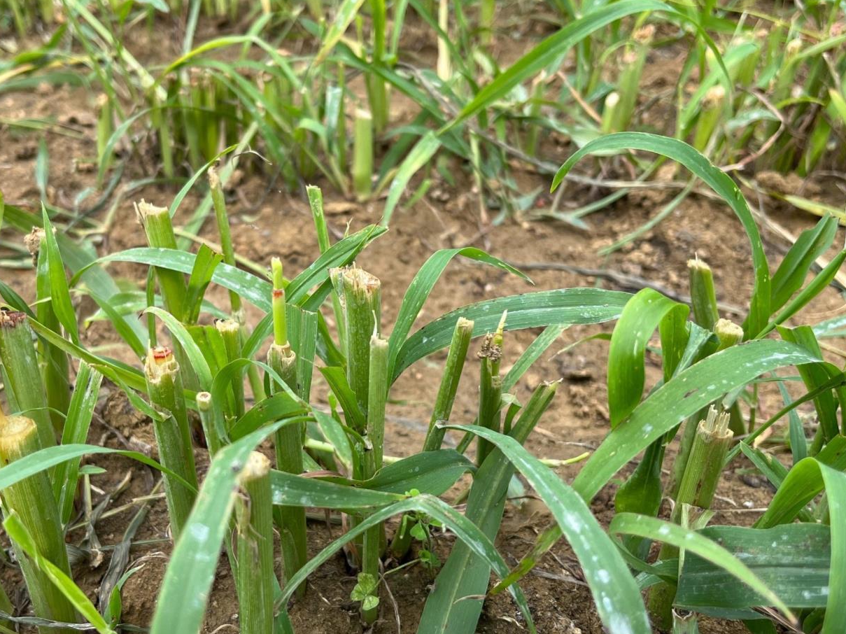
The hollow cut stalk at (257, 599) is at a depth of 16.2 inches.
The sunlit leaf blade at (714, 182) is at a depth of 19.1 inches.
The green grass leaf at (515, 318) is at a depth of 19.2 inches.
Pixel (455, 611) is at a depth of 18.8 inches.
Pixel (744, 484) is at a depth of 23.0 inches.
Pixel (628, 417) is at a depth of 17.1 inches.
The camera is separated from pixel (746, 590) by 16.5 inches.
